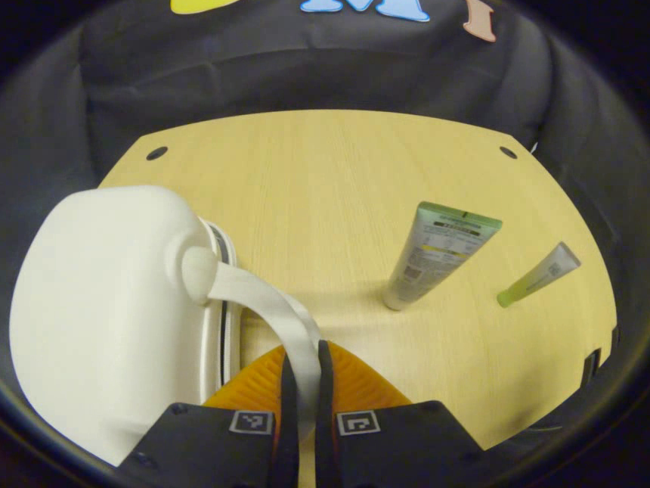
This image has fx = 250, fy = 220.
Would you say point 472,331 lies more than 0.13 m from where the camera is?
yes
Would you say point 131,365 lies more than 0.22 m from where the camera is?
no
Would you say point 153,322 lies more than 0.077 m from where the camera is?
yes
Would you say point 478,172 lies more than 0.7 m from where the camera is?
no
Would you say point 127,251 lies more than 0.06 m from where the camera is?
yes
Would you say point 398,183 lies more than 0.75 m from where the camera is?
no
